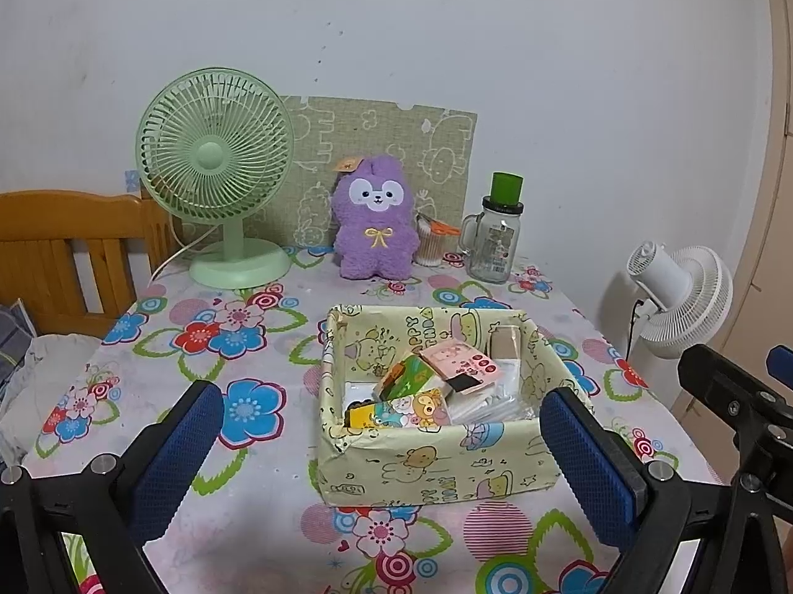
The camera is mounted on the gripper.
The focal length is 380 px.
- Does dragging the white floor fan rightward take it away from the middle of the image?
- Yes
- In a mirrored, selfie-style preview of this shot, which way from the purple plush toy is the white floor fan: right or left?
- Left
